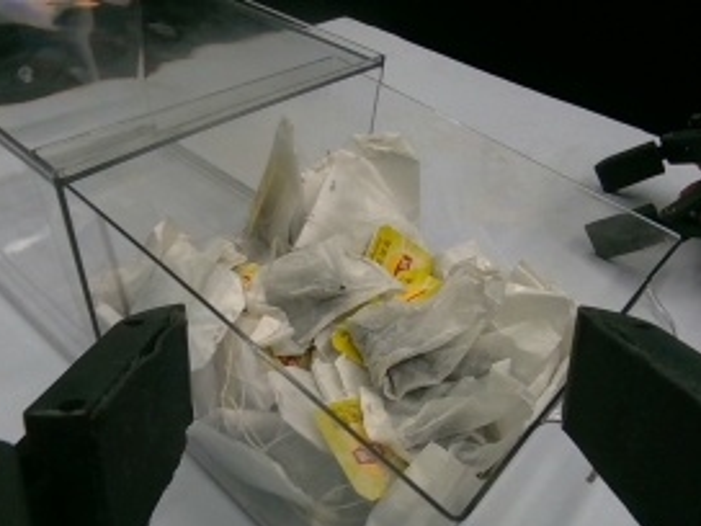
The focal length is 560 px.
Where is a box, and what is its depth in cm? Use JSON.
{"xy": [390, 246], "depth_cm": 23.8}
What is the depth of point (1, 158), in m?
0.18
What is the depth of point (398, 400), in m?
0.18
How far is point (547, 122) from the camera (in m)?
0.48
